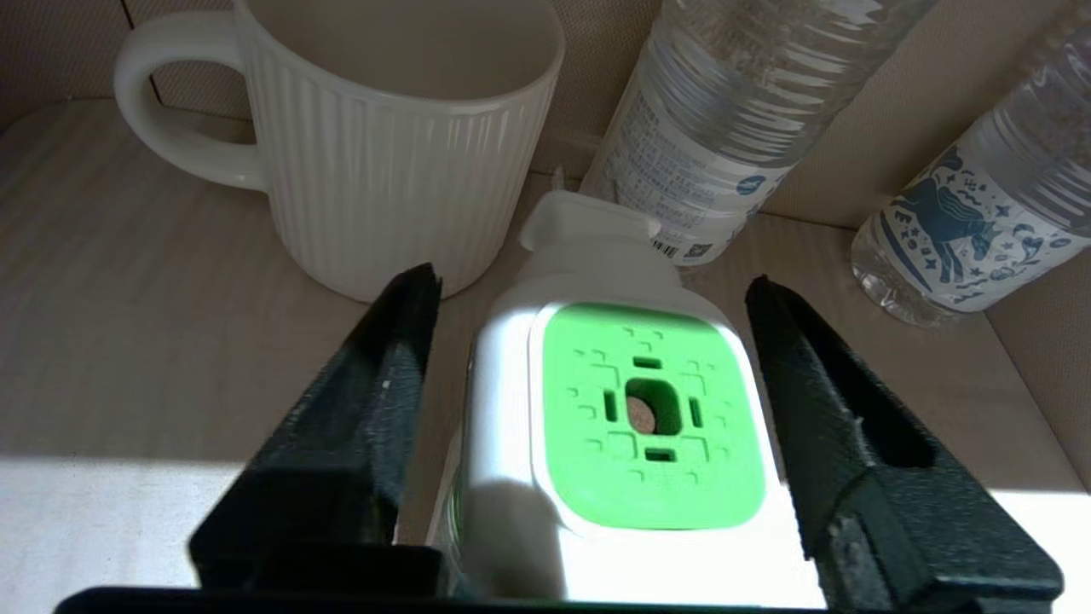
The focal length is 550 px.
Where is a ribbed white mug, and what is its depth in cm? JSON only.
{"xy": [426, 165], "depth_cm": 15.8}
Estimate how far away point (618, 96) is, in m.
0.233
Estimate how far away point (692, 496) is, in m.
0.078
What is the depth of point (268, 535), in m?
0.062
